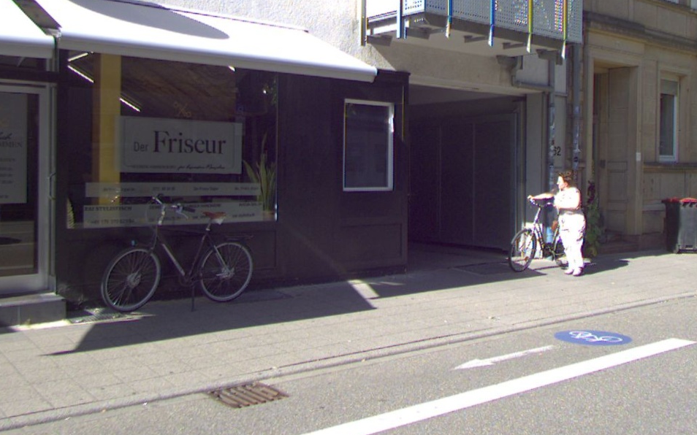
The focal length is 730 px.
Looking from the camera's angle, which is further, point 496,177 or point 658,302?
point 496,177

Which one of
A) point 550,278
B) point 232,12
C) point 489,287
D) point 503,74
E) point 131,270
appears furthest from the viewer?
point 503,74

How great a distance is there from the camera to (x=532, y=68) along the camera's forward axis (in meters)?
12.0

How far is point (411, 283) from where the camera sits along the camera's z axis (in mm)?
9647

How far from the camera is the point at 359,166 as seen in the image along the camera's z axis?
9.95 metres

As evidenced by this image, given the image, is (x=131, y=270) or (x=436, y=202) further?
(x=436, y=202)

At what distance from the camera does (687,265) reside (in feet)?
40.0

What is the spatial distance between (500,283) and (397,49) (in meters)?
3.42

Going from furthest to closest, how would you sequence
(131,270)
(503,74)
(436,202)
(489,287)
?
(436,202)
(503,74)
(489,287)
(131,270)

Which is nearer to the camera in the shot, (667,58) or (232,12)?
(232,12)

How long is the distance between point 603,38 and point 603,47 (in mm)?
155

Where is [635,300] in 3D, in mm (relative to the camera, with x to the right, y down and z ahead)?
(3615, 1000, 9287)

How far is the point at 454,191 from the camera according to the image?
14.0 meters

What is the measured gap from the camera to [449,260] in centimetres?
1152

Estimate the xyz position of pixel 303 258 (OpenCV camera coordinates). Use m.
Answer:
(-0.57, 0.50, 9.27)

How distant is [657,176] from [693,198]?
36.5 inches

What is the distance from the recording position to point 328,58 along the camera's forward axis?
7.49 meters

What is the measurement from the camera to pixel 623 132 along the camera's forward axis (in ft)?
47.0

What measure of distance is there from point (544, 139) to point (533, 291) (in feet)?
12.5

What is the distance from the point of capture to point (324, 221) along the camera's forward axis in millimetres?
9421

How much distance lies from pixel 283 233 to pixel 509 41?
418 cm

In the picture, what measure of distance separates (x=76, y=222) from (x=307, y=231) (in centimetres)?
287

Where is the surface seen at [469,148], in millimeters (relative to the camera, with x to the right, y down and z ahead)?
(2262, -1245, 13515)
